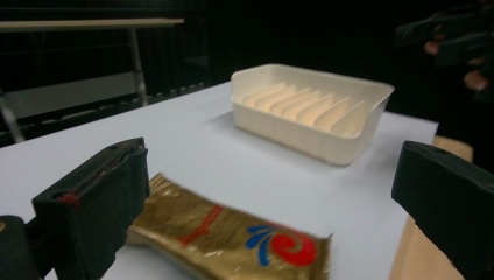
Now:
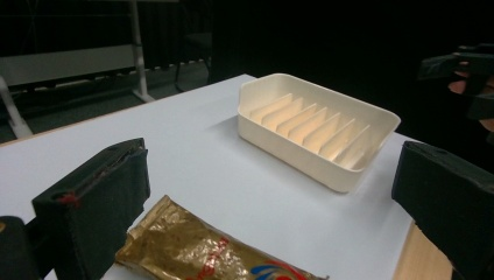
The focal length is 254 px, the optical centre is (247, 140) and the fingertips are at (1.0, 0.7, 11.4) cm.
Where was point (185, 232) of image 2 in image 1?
[179, 203]
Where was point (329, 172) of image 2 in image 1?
[326, 144]
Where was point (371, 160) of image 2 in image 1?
[367, 127]
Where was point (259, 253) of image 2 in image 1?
[255, 217]
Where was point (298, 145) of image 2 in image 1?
[292, 121]
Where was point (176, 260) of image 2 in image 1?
[168, 224]
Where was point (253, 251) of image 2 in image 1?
[249, 215]
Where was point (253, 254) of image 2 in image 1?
[249, 217]
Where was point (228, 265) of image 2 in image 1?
[223, 226]
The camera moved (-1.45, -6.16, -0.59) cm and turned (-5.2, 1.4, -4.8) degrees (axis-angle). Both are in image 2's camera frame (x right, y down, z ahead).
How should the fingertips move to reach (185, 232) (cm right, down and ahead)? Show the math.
Same point in image 1: (179, 203)
Lens distortion: small
With the camera's turn undone = (179, 203) rotated by (5.2, -1.4, 4.8) degrees = (169, 173)
Parallax in y = 173 - 232 = -59 px
Pixels from centre = 173 - 140 = 33 px
Depth = (focal length · move down - pixels from centre · move ahead) / parallax = (254 · (-6.16) - 33 · (-0.59)) / (-59) = (-1564.64 - (-19.47)) / (-59) = -1545.17 / (-59) = 26.2 cm
Right of the camera = (x - centre x) · depth / focal length = (185 - 247) · 26.2 / 254 = -6.4 cm
Down from the camera = (y - centre y) · depth / focal length = (232 - 140) · 26.2 / 254 = 9.5 cm
From the fingertips = (right, down, depth) - fingertips = (-6.4, 9.5, 26.2) - (1.0, 0.7, 11.4) = (-7.4, 8.8, 14.8) cm
If I closed now, would that point be between the fingertips? no
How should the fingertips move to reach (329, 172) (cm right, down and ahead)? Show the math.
Same point in image 1: (326, 144)
Lens distortion: small
With the camera's turn undone = (326, 144) rotated by (5.2, -1.4, 4.8) degrees = (320, 127)
Parallax in y = 127 - 172 = -45 px
Pixels from centre = 127 - 140 = -13 px
Depth = (focal length · move down - pixels from centre · move ahead) / parallax = (254 · (-6.16) - (-13) · (-0.59)) / (-45) = (-1564.64 - 7.67) / (-45) = -1572.31 / (-45) = 34.9 cm
Right of the camera = (x - centre x) · depth / focal length = (329 - 247) · 34.9 / 254 = 11.3 cm
Down from the camera = (y - centre y) · depth / focal length = (172 - 140) · 34.9 / 254 = 4.4 cm
From the fingertips = (right, down, depth) - fingertips = (11.3, 4.4, 34.9) - (1.0, 0.7, 11.4) = (10.3, 3.7, 23.5) cm
If I closed now, would that point be between the fingertips? no
